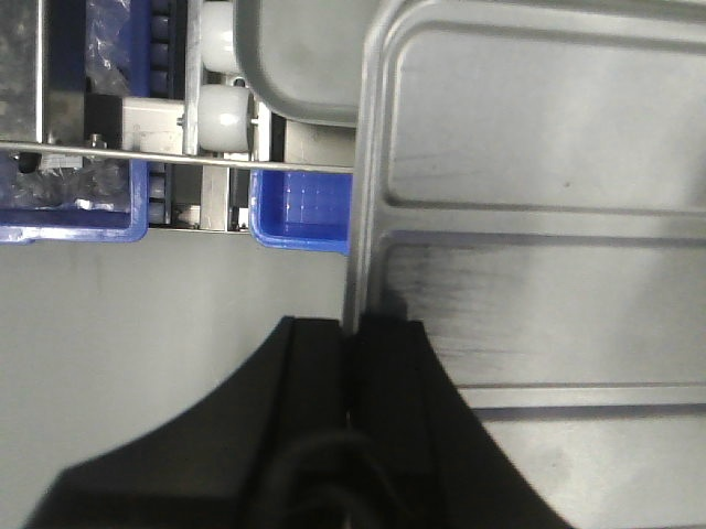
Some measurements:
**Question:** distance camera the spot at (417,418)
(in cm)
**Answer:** 8.1 cm.

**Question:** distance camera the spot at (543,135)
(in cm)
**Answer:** 13.2 cm.

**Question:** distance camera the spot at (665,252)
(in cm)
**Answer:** 14.7 cm.

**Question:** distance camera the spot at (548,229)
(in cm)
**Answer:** 13.8 cm.

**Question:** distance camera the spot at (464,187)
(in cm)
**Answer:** 13.1 cm.

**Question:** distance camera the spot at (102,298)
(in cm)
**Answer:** 99.3 cm.

